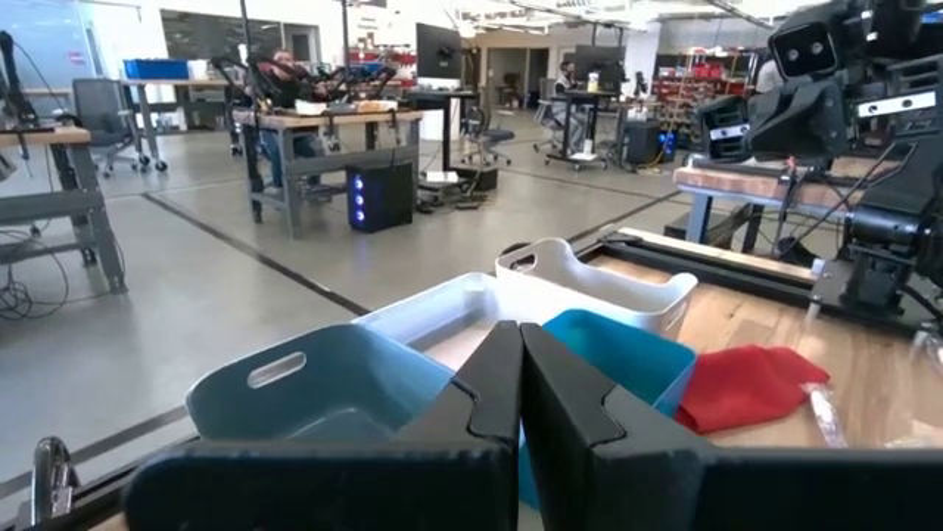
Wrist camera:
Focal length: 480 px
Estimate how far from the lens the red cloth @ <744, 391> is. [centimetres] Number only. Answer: 45.5
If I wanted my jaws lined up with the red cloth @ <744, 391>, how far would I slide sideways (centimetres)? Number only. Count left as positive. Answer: -24.8
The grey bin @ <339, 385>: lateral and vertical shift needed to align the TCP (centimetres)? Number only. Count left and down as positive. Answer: [+12.7, +17.7]
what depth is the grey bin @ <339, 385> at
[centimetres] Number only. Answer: 40.8
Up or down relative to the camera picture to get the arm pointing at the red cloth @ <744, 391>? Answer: down
